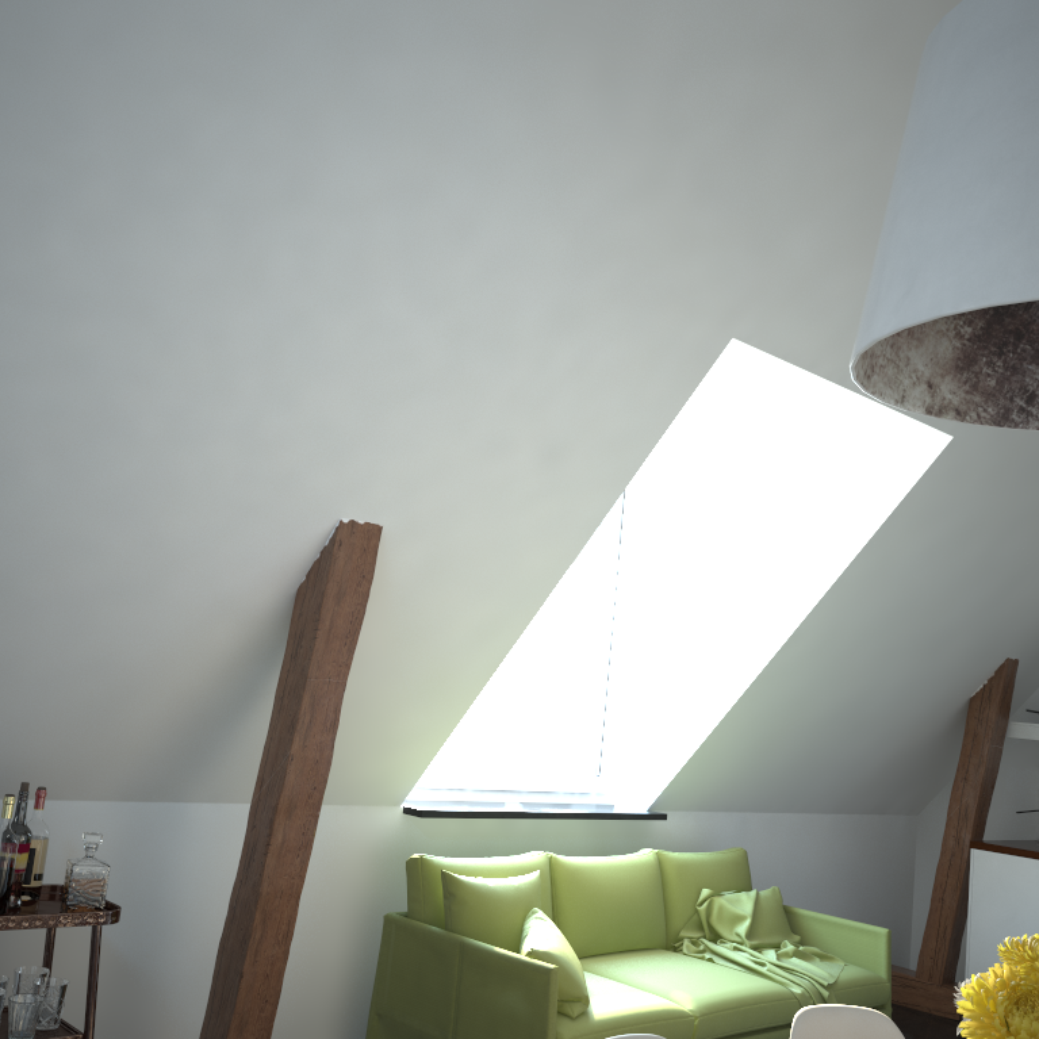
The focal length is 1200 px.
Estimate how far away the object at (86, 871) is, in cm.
325.7
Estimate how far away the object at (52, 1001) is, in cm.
323.8
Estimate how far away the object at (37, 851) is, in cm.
339.8
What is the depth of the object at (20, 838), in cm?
326.2
